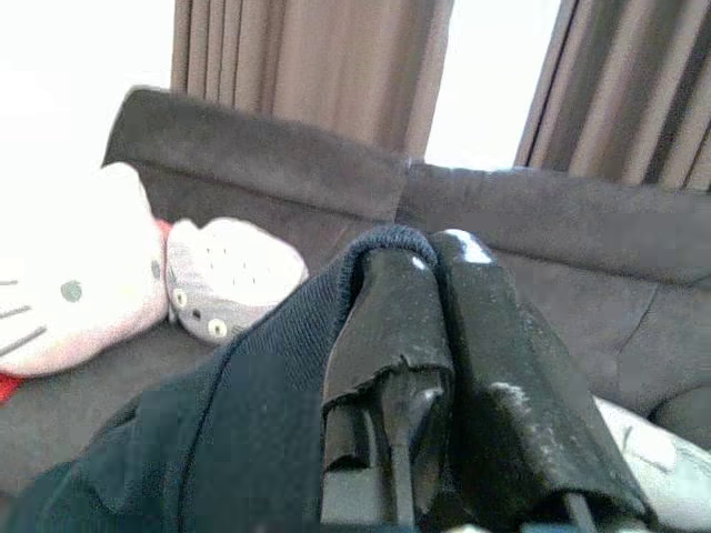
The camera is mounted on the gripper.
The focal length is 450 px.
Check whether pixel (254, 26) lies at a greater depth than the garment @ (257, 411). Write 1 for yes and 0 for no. 1
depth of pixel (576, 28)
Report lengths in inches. about 44.9 in
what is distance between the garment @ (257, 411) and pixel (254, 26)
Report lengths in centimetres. about 151.3 cm
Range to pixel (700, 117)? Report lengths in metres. about 1.151 m
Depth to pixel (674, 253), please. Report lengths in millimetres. about 988 mm
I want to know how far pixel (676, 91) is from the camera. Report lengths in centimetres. about 115.4 cm
